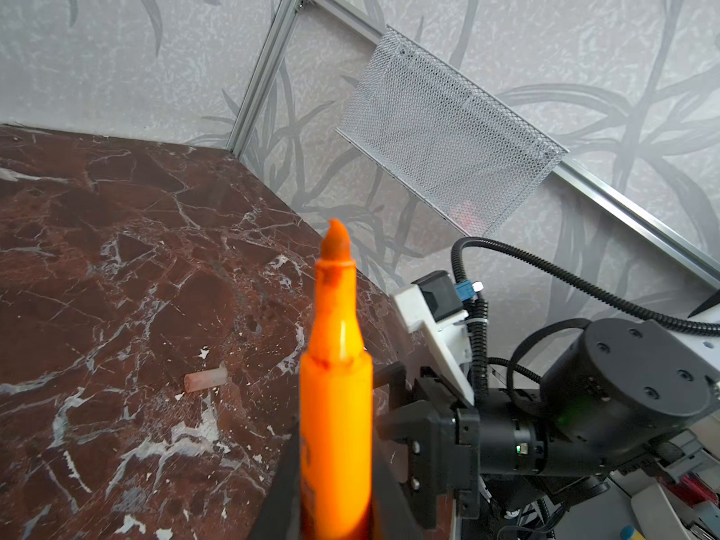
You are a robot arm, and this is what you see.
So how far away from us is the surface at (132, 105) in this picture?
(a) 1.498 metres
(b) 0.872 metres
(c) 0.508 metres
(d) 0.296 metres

(c) 0.508 metres

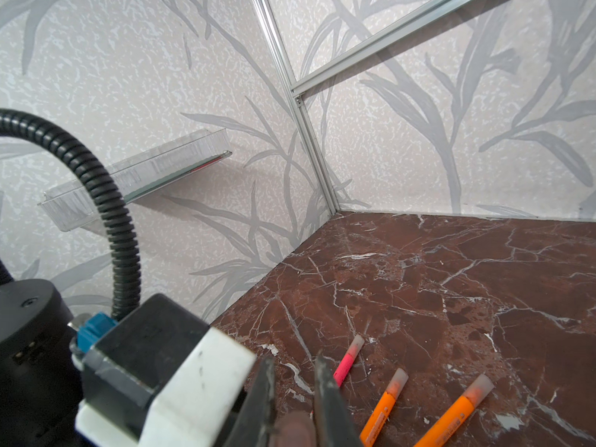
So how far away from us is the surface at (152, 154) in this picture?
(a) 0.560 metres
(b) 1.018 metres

(a) 0.560 metres

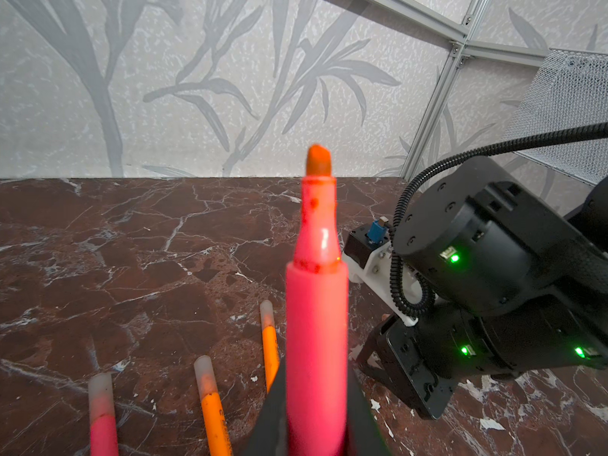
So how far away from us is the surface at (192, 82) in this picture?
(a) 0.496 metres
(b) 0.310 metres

(a) 0.496 metres

